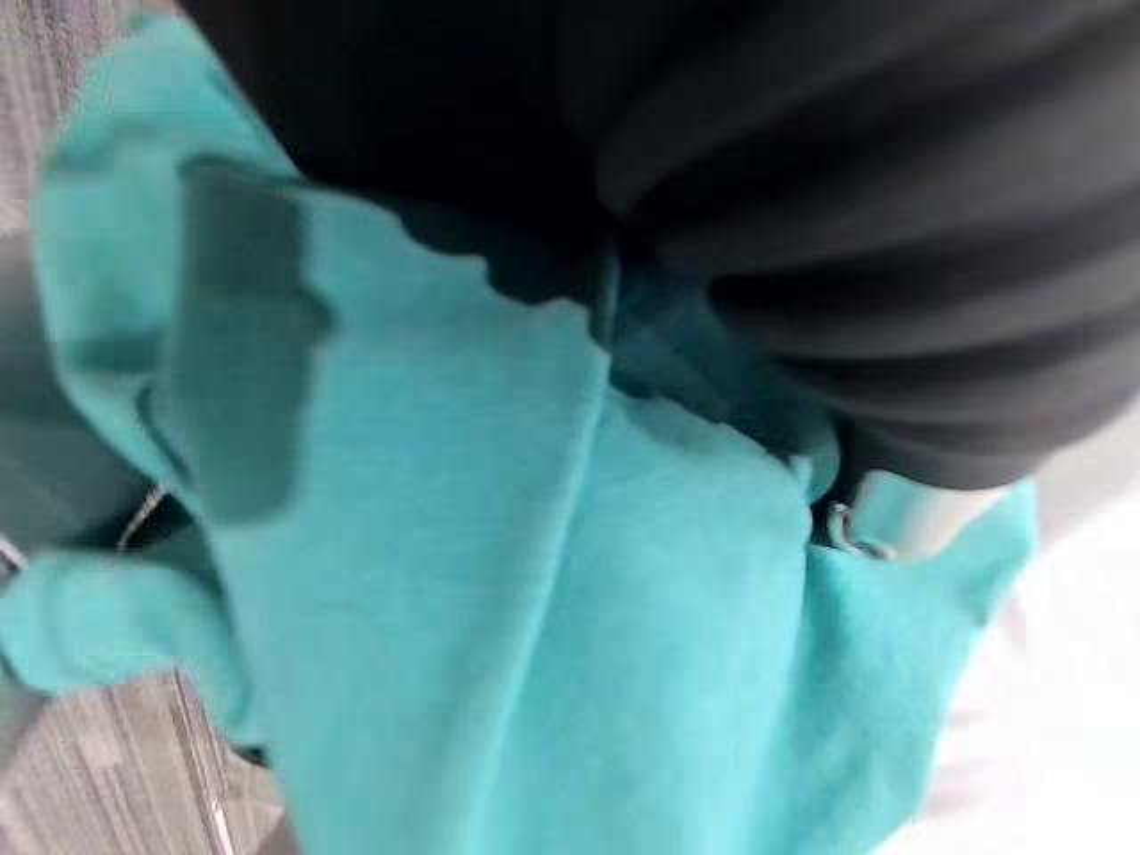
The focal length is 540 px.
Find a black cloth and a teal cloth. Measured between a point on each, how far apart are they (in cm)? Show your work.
Black cloth: pixel (896, 186), depth ~ 5.5 cm
Teal cloth: pixel (512, 604), depth ~ 8.0 cm
Difference in the image plane ~ 6.6 cm
Depth difference = 8.0 - 5.5 = 2.5 cm
Straight-line distance = sqrt(difference in the image plane**2 + depth difference**2) = sqrt(6.6**2 + 2.5**2) = 7.1 cm
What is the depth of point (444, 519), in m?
0.082
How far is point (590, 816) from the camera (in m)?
0.085
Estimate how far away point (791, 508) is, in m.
0.105
